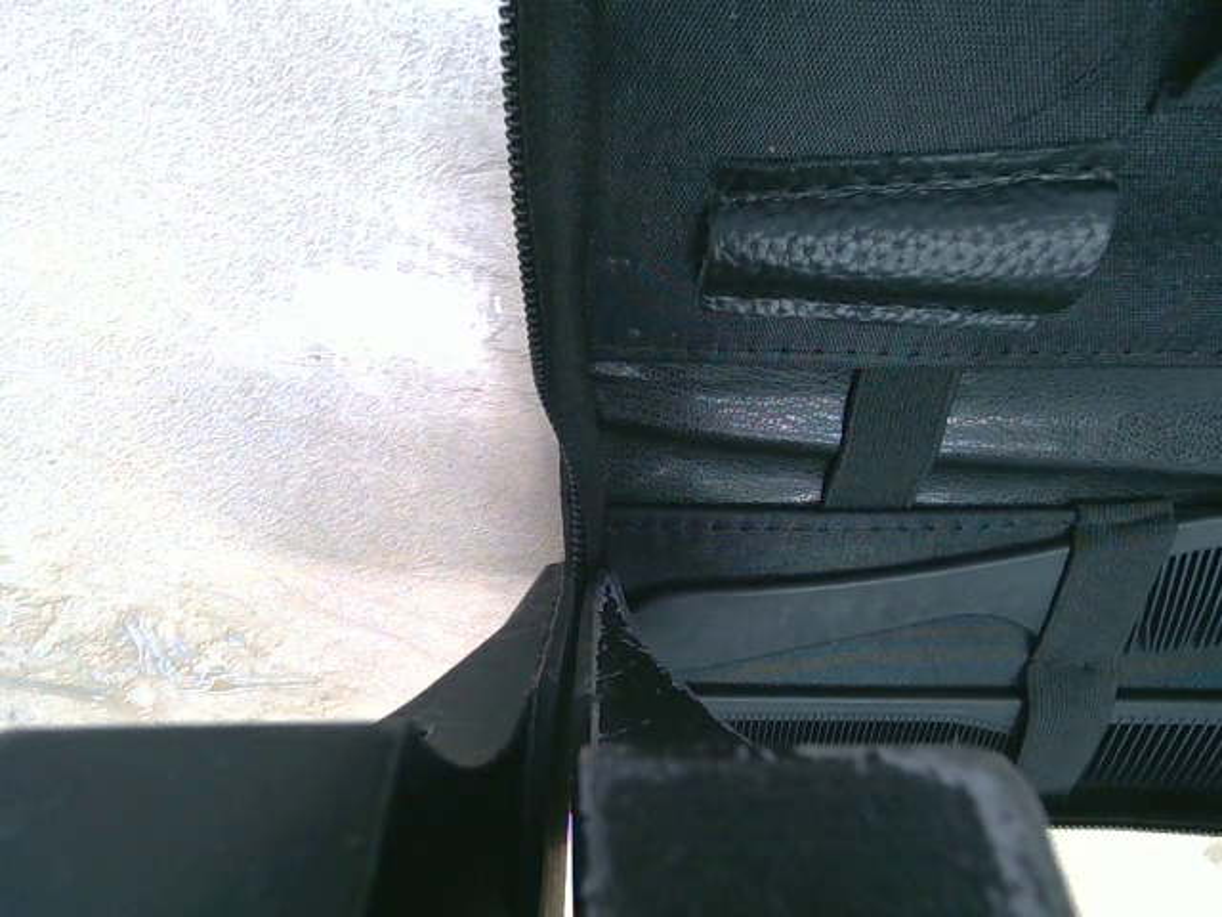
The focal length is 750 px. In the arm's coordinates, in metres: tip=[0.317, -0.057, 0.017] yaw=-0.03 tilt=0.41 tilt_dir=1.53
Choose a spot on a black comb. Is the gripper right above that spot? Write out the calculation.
Black comb: pixel (860, 604)
Where the gripper would land: (583, 575)
Error right in the picture ≈ 0.056 m
Error up in the picture ≈ -0.003 m
Picture right, in the arm's axes = (cos(yaw), sin(yaw)) = (cos(-0.03), sin(-0.03)) = (1.000, -0.030)
Picture up, in the arm's axes = (-sin(yaw), cos(yaw)) = (0.030, 1.000)
Move = error right × picture right + error up × picture up = 0.056 × (1.000, -0.030) + (-0.003) × (0.030, 1.000) = (0.056, -0.005) m
Goal = tip + move = (0.317, -0.057) + (0.056, -0.005) = (0.373, -0.062) m
Length of the move = √(0.056² + (-0.005)²) = 0.056 m
Lined up (within 0.02 m)? 0.056 ≥ 0.02, so no
